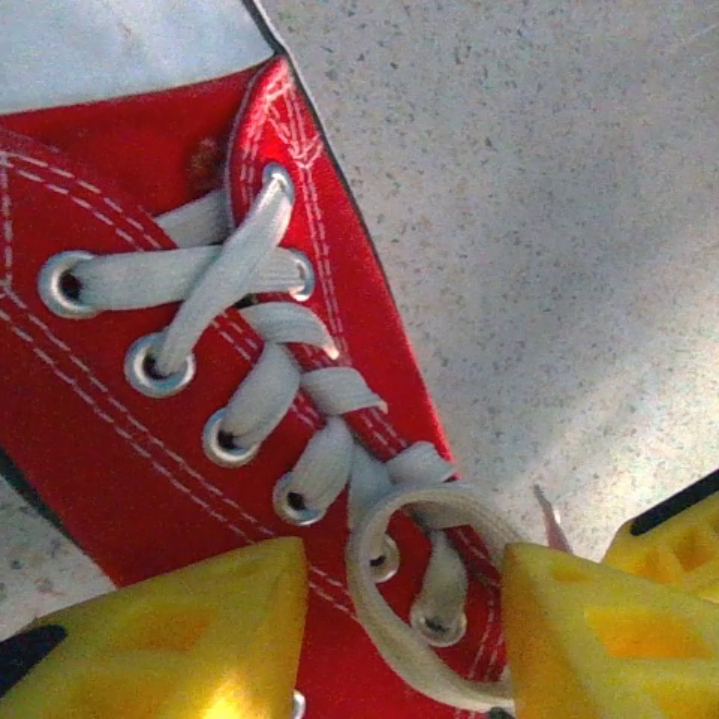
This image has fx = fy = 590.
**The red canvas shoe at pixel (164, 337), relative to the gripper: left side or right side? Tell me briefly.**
Hmm, left.

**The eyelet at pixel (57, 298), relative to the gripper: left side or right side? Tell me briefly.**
Hmm, left.

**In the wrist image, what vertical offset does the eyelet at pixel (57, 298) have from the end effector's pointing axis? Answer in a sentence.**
It's 4.4 centimeters up.

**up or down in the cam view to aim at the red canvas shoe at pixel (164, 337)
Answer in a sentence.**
The answer is up.

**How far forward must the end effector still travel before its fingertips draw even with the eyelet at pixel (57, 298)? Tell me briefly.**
Close to 0.7 centimeters.

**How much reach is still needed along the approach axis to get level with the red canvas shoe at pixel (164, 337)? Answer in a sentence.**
It's 1.0 centimeters.

